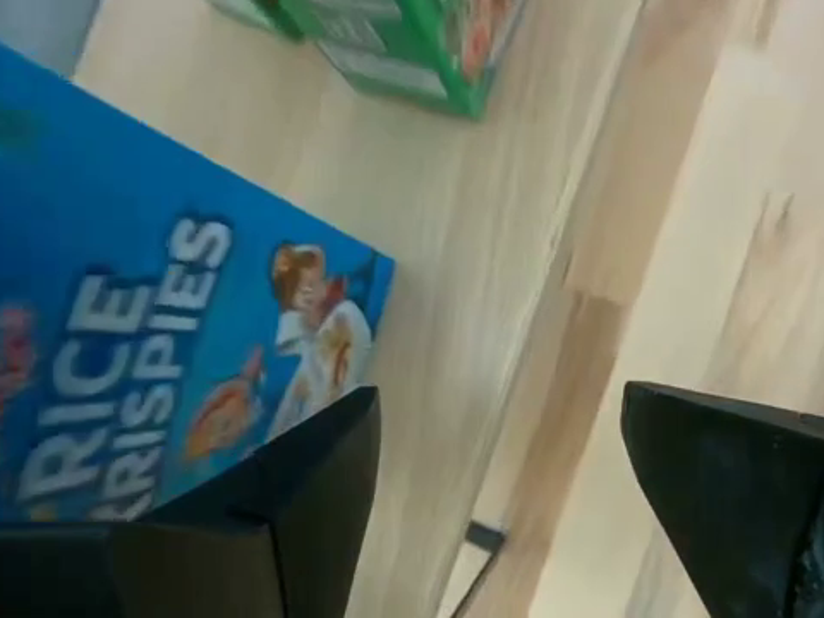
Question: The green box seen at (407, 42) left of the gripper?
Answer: yes

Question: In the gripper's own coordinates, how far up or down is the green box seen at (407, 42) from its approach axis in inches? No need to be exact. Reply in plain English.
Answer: Shift 3 in up to line up.

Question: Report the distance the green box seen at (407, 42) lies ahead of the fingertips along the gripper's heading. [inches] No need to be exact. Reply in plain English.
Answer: 2 in more.

